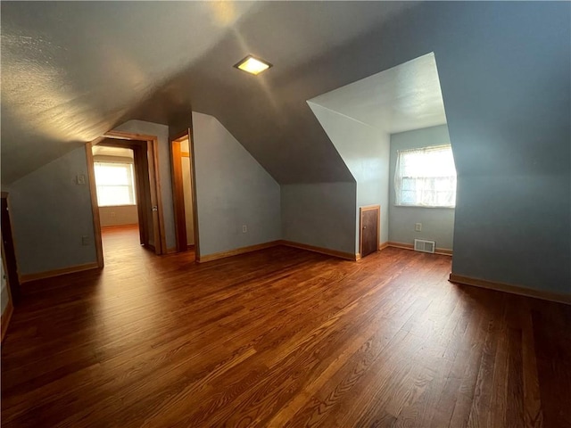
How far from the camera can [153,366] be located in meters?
1.45

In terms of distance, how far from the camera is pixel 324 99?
2.62m

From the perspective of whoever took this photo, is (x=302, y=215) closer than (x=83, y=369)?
No

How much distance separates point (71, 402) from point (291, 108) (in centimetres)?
299

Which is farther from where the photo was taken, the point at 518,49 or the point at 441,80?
the point at 441,80

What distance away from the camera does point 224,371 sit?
1405 mm

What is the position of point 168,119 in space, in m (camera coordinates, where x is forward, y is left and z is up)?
(3.64, 1.84, 1.49)

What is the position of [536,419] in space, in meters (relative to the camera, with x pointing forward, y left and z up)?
(1.09, -1.19, -0.97)

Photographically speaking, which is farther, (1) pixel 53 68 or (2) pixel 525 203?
(2) pixel 525 203

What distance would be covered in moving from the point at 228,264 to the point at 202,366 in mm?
2062

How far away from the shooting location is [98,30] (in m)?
0.93

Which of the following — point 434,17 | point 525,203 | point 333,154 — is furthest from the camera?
point 333,154

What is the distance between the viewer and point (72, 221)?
3088 millimetres

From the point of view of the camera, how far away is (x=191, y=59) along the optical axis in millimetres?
1758

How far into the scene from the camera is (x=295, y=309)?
6.93 ft

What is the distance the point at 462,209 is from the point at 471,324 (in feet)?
4.36

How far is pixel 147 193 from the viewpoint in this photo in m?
4.53

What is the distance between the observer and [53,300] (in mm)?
2309

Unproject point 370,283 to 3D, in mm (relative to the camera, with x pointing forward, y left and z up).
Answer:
(2691, -991, -804)

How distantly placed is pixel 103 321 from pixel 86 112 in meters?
1.72

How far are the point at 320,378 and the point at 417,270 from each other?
2340mm

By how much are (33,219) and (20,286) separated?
0.80 meters

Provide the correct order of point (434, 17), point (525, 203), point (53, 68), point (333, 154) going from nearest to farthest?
point (53, 68) < point (434, 17) < point (525, 203) < point (333, 154)
